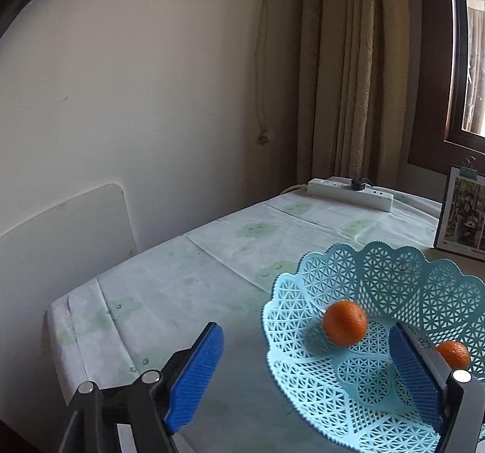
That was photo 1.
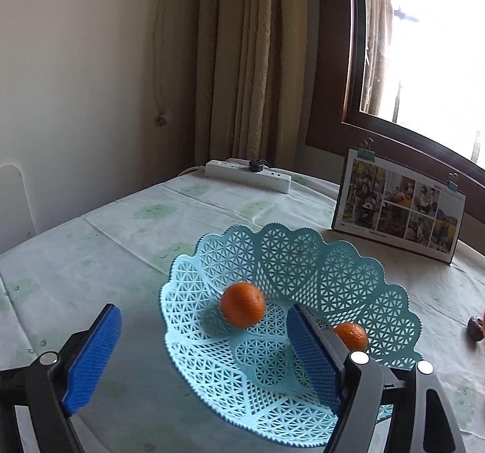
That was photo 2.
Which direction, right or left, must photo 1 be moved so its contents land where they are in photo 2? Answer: Left
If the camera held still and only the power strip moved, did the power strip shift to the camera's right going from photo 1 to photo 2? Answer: No
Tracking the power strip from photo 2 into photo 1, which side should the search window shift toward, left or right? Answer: Right
